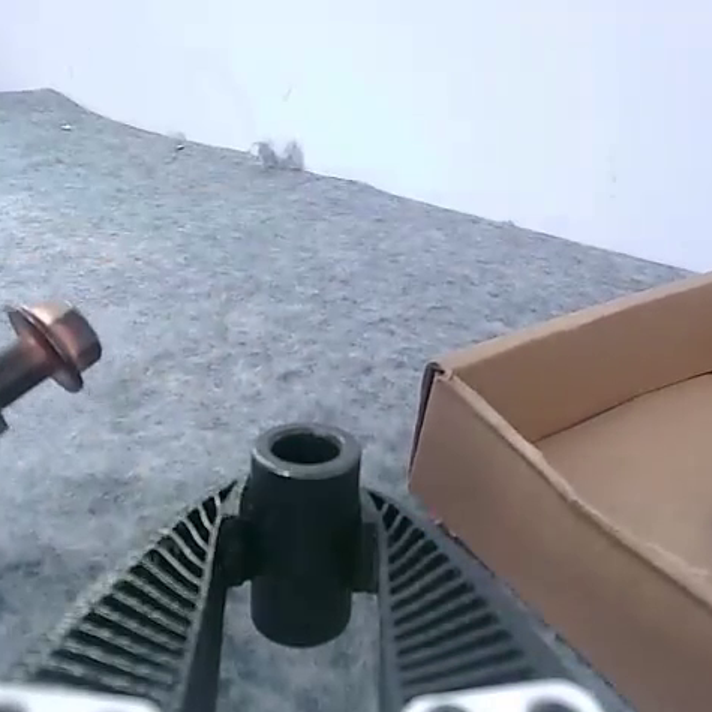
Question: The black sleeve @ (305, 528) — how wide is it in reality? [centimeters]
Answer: Around 1.9 cm.

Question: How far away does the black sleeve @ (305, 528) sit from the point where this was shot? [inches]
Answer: Around 4.1 in.

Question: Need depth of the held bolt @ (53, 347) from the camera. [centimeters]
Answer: Around 12.4 cm.

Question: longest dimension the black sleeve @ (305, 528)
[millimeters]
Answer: Around 38 mm.

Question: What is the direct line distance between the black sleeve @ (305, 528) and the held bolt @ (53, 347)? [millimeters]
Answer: Around 58 mm.

